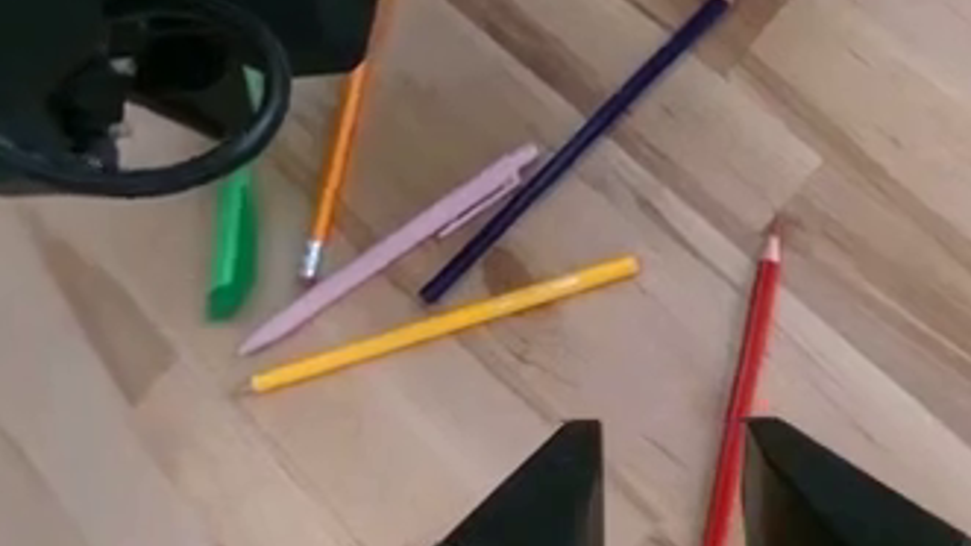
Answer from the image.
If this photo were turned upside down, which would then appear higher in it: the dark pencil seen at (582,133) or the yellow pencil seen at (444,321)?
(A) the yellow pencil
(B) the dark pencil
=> (A) the yellow pencil
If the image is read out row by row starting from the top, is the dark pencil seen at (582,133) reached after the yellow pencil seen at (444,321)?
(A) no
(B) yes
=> (A) no
